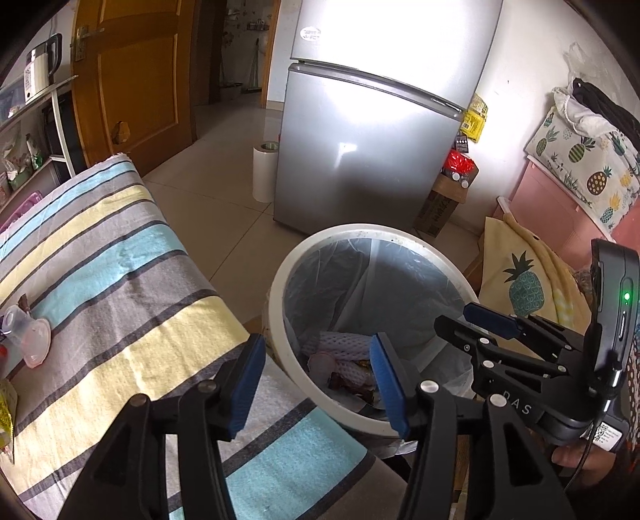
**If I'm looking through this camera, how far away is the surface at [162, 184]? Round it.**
roughly 104 centimeters

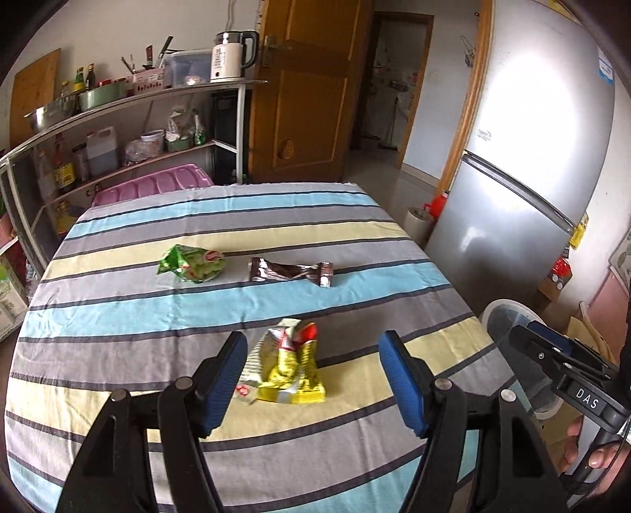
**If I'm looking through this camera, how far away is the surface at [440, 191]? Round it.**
roughly 122 centimeters

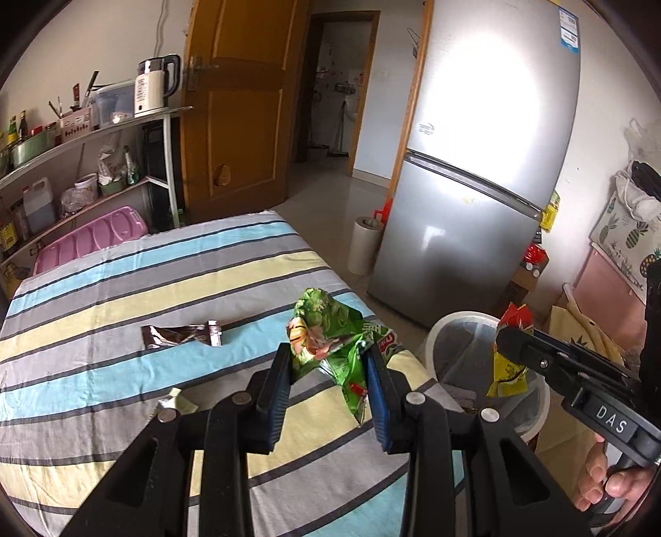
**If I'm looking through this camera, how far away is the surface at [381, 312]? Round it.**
roughly 102 centimeters

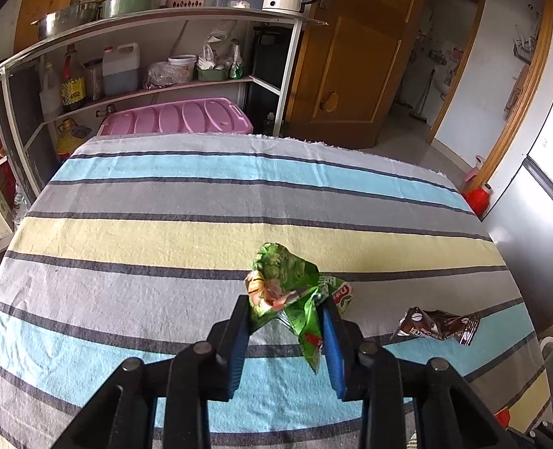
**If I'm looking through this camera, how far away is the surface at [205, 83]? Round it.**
roughly 89 centimeters

